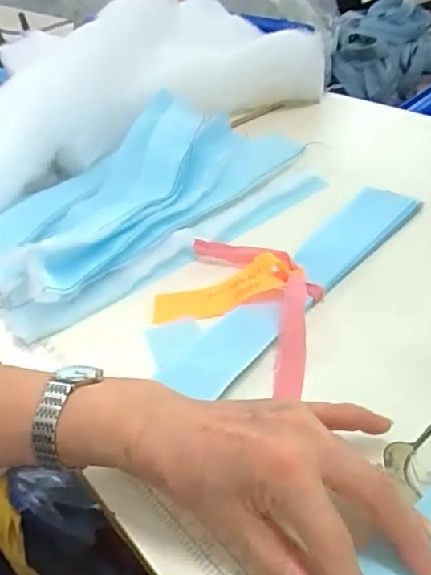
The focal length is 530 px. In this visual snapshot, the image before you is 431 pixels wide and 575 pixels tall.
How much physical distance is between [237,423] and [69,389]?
8.7 centimetres

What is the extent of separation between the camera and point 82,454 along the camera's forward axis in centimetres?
26.2

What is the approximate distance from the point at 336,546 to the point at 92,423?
124 millimetres

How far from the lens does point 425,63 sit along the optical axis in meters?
1.328

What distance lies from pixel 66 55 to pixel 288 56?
264 mm

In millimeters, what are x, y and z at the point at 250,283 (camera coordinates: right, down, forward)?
(26, -3, 401)

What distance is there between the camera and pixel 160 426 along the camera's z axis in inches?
10.05

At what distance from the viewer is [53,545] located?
2.982 ft

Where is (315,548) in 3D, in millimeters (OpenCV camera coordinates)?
(42, 110, 222)

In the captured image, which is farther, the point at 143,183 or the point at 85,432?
the point at 143,183

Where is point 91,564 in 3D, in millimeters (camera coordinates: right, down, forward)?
(-209, 469, 902)

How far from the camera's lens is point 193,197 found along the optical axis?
1.660 ft

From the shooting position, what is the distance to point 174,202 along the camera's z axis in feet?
1.647

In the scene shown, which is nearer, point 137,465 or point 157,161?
point 137,465

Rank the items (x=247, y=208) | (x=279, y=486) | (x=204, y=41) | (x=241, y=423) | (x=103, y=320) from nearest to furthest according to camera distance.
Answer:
(x=279, y=486)
(x=241, y=423)
(x=103, y=320)
(x=247, y=208)
(x=204, y=41)

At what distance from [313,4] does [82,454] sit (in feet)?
5.996

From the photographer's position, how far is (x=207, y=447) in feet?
0.797

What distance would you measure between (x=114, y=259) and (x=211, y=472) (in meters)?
0.254

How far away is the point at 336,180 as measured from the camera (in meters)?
0.530

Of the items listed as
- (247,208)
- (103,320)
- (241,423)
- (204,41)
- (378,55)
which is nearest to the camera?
(241,423)

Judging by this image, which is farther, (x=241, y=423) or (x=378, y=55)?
(x=378, y=55)

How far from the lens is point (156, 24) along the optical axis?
609 millimetres

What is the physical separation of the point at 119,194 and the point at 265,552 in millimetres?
377
